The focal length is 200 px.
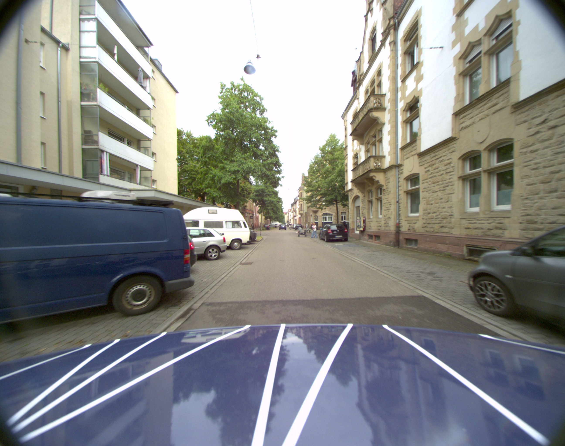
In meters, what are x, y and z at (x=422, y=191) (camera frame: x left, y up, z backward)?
(-6.34, 1.55, -9.07)

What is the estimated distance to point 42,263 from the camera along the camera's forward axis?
2679 millimetres

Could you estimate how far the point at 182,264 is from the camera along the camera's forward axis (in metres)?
3.81

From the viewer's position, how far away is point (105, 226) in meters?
3.16

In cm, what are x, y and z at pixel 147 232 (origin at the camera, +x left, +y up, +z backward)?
(239, -14, -348)

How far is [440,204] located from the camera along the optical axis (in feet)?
26.4

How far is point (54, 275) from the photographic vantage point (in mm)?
2729

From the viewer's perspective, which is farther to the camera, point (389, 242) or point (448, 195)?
point (389, 242)

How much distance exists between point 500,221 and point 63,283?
395 inches

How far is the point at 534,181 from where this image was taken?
5036 mm

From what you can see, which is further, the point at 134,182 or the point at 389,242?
the point at 134,182

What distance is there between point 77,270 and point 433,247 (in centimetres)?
1088

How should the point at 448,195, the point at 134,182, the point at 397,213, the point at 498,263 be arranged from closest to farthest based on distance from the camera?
the point at 498,263
the point at 448,195
the point at 397,213
the point at 134,182

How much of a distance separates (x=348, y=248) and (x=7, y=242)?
38.9ft

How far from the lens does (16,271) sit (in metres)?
2.54

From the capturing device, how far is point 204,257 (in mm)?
8498

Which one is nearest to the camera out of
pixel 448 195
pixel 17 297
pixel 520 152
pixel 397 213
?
pixel 17 297

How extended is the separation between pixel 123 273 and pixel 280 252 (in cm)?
842

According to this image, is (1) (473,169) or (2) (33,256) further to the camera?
(1) (473,169)

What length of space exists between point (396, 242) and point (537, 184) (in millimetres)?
6276

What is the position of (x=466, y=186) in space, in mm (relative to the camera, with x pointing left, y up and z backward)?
(-6559, 1402, -7129)

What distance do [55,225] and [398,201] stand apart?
12561 millimetres

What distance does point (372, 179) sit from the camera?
523 inches
